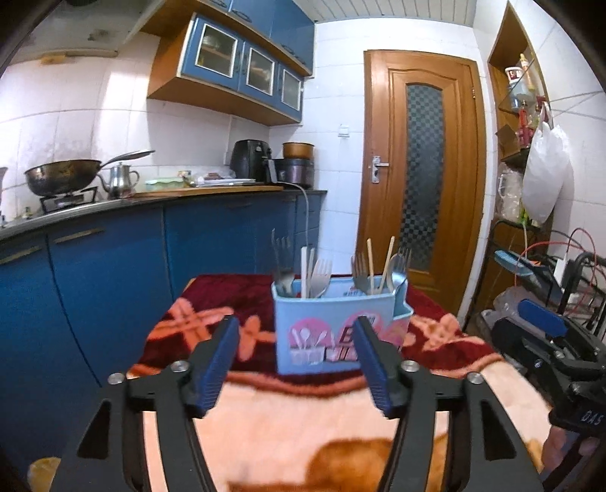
[request] From this vantage point, how far off is the spot at (425, 169)? A rough figure will do.
[reply] ~1.3 m.
[request] From where this photo was taken, how far away is the spot at (425, 127)? A rough figure will do.
[reply] ~1.2 m.
[request] How much distance separates the camera from the spot at (231, 326)? A rough figure will do.
[reply] ~0.1 m.
[request] Compared with the spot at (366, 194), is the spot at (255, 174) closer to the camera?
[reply] Yep.
[request] What distance separates the spot at (419, 222) from the camera? A rough figure will do.
[reply] ~1.4 m.
[request] I'm wondering how far the spot at (231, 326) is from the spot at (419, 222). A rough figure will do.
[reply] ~1.5 m.
[request] In the actual world, the spot at (425, 169) is how far from the spot at (174, 440)? A rough figure will do.
[reply] ~1.6 m.
